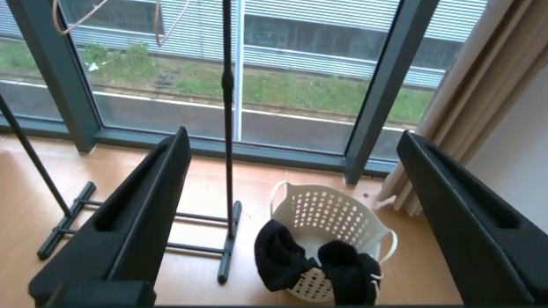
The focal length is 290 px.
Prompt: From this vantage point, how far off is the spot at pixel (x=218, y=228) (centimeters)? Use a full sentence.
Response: Seen from the camera, the spot at pixel (x=218, y=228) lies at a depth of 127.7 centimeters.

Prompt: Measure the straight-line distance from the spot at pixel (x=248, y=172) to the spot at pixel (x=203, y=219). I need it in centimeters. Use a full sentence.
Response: From the spot at pixel (x=248, y=172) to the spot at pixel (x=203, y=219) it is 34.6 centimeters.

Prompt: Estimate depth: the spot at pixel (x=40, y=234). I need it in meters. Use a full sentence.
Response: From the lens, the spot at pixel (x=40, y=234) is about 1.184 meters away.

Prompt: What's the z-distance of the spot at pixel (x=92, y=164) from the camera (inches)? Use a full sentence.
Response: The spot at pixel (x=92, y=164) sits 55.7 inches from the camera.

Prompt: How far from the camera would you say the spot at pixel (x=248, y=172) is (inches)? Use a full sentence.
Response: Looking through the camera, the spot at pixel (x=248, y=172) is about 59.2 inches away.

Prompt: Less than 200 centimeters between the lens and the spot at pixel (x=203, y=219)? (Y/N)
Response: Y.

